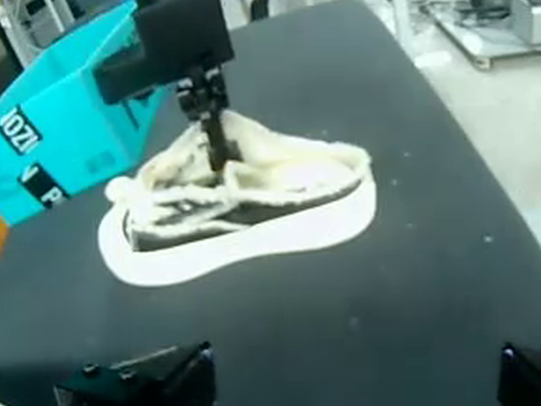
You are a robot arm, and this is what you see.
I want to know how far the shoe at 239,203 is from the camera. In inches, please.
Approximately 11.6 inches.

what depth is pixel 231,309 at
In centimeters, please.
I'd estimate 31.2 centimeters.

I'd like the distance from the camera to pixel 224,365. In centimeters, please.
27.9 centimeters from the camera.

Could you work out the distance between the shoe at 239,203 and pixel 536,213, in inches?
40.4 inches or so.

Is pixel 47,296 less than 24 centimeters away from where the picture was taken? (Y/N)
N.

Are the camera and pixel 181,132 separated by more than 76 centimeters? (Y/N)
N.

